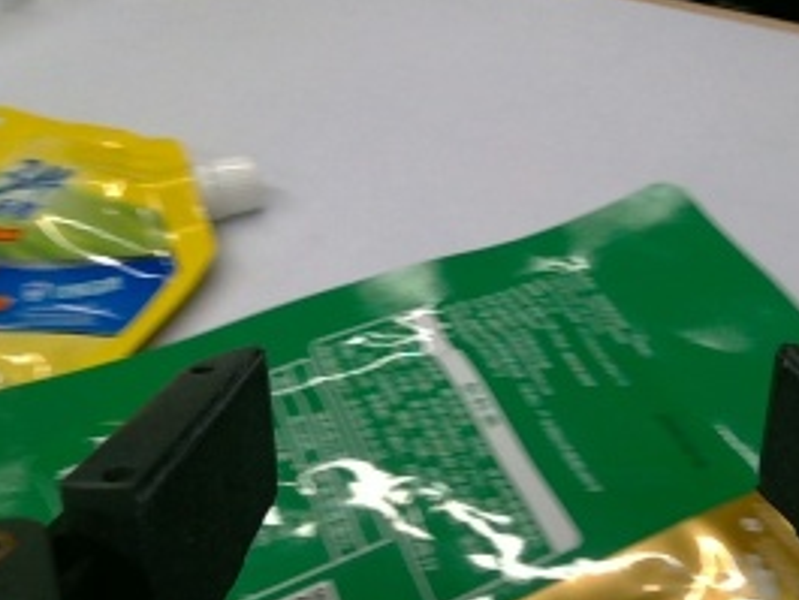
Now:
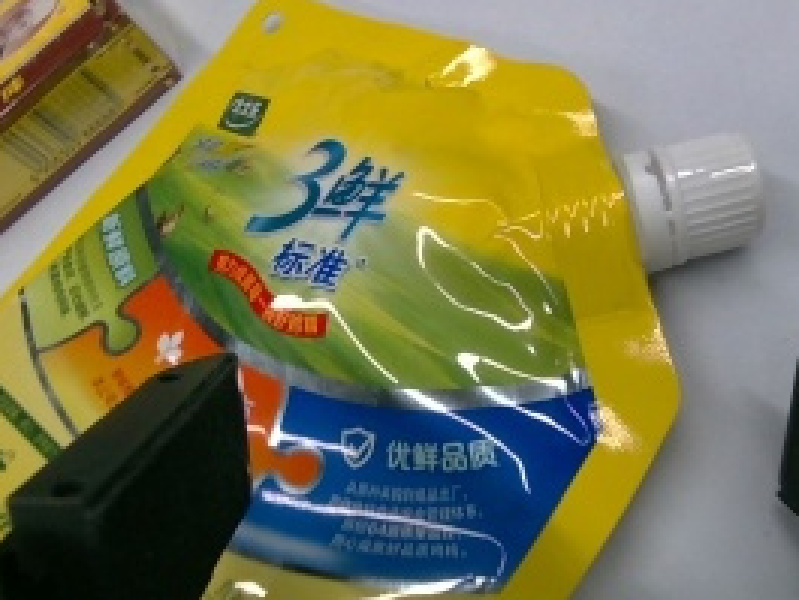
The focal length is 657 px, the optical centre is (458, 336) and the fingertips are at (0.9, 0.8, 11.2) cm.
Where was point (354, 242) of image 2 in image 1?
[42, 197]
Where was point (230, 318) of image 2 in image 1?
out of view
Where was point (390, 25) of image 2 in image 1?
[74, 120]
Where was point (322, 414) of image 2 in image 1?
[15, 277]
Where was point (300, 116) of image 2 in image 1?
[12, 152]
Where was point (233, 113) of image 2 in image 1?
out of view
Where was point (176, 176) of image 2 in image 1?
out of view
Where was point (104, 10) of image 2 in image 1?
out of view
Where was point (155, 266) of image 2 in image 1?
out of view
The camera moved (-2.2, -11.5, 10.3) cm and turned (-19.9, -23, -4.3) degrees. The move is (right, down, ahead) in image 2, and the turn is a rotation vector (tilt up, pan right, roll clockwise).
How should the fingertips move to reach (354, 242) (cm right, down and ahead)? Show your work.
Same point in image 1: (42, 197)
Lens distortion: small
Without the rotation = (42, 197) rotated by (19.9, 23, 4.3) degrees = (339, -51)
Parallax in y = -51 - 242 = -293 px
Pixels from centre = -51 - 336 = -387 px
Depth = (focal length × move down - pixels from centre × move ahead) / parallax = (657 × (-11.5) - (-387) × 10.3) / (-293) = (-7555.5 - (-3986.1)) / (-293) = -3569.4 / (-293) = 12.2 cm
Right of the camera = (x - centre x) × depth / focal length = (354 - 458) × 12.2 / 657 = -1.9 cm
Down from the camera = (y - centre y) × depth / focal length = (242 - 336) × 12.2 / 657 = -1.7 cm
From the fingertips = (right, down, depth) - fingertips = (-1.9, -1.7, 12.2) - (0.9, 0.8, 11.2) = (-2.8, -2.5, 1.0) cm
If I closed now, would that point be between the fingertips? no
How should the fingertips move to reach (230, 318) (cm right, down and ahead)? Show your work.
Same point in image 1: out of view, so can't triangulate
Estimated depth ≈ 12.6 cm
Right of the camera = (x - centre x) × depth / focal length = (230 - 458) × 12.6 / 657 = -4.4 cm
Down from the camera = (y - centre y) × depth / focal length = (318 - 336) × 12.6 / 657 = -0.3 cm
From the fingertips = (right, down, depth) - fingertips = (-4.4, -0.3, 12.6) - (0.9, 0.8, 11.2) = (-5.3, -1.1, 1.4) cm
If I closed now, would that point be between the fingertips? no
